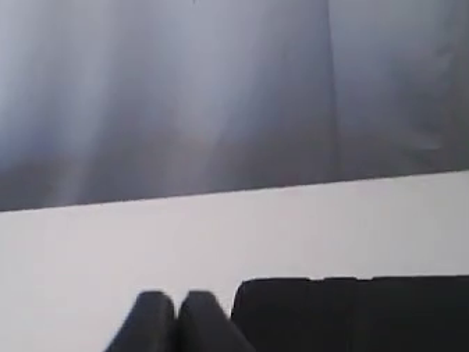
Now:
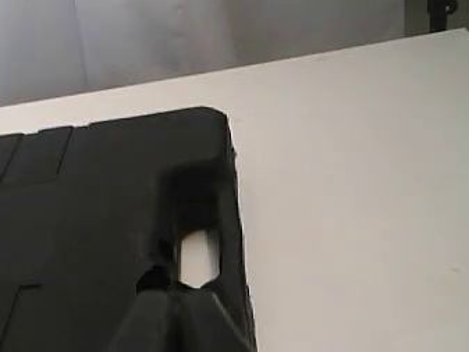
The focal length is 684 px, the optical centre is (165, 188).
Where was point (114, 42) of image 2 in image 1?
[371, 105]
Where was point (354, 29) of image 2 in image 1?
out of view
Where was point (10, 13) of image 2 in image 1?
[269, 79]
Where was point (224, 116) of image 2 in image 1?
out of view
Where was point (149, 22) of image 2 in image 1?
[410, 87]
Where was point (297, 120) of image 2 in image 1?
out of view
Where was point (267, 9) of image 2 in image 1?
out of view
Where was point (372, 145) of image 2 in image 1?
out of view
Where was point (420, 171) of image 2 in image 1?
out of view
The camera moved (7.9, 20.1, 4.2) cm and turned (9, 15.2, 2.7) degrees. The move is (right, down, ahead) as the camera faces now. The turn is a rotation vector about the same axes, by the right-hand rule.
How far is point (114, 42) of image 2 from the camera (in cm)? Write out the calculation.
Match in image 1: (371, 105)
Lens distortion: small
With the camera's turn undone = (371, 105) rotated by (-9, -15.2, -2.7) degrees = (181, 210)
Parallax in y = 210 - 42 = 168 px
Pixels from centre = 210 - 188 = 22 px
Depth = (focal length · move down - pixels from centre · move ahead) / parallax = (684 · 20.1 - 22 · 4.2) / 168 = (13748.4 - 92.4) / 168 = 13656 / 168 = 81.3 cm
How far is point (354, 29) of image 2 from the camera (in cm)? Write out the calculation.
Match in image 1: out of view, so can't triangulate
Depth ≈ 87.2 cm
